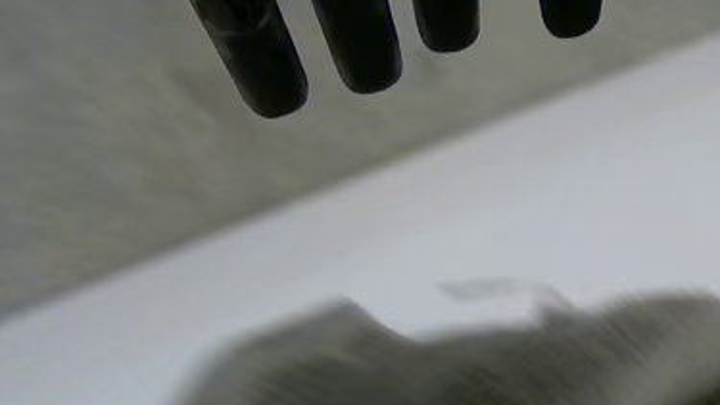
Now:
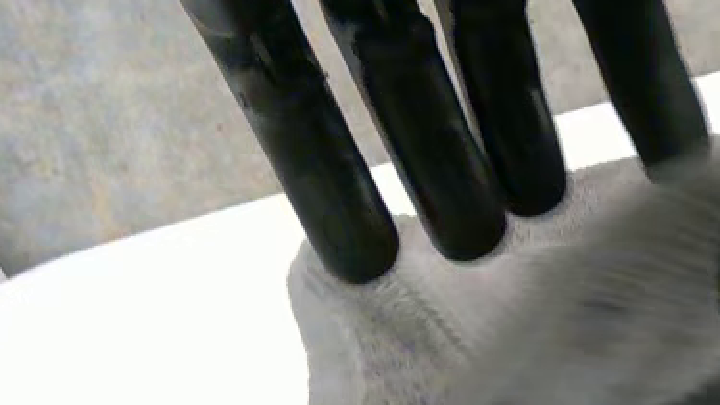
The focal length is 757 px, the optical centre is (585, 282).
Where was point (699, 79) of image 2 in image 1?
[309, 202]
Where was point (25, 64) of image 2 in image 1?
out of view
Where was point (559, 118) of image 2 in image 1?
[127, 276]
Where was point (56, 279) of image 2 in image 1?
out of view
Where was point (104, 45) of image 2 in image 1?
out of view
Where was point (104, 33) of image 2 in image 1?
out of view
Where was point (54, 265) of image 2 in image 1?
out of view
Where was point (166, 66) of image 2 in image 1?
out of view
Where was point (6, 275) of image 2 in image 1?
out of view
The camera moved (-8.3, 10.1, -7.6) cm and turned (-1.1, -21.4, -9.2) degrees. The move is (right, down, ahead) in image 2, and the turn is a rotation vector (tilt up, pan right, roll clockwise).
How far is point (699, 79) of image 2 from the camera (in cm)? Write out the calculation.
Same point in image 1: (309, 202)
Lens distortion: small
With the camera's turn undone = (309, 202) rotated by (1.1, 21.4, 9.2) degrees = (618, 173)
Disparity in y = 173 − 79 = 94 px
Pixels from centre = 173 − 282 = -109 px
Depth = (focal length × move down − pixels from centre × move ahead) / disparity = (757 × 10.1 − (-109) × (-7.6)) / 94 = (7645.7 − 828.4) / 94 = 6817.3 / 94 = 72.5 cm
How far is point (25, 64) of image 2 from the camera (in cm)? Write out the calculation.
Same point in image 1: out of view, so can't triangulate
Depth ≈ 58.0 cm
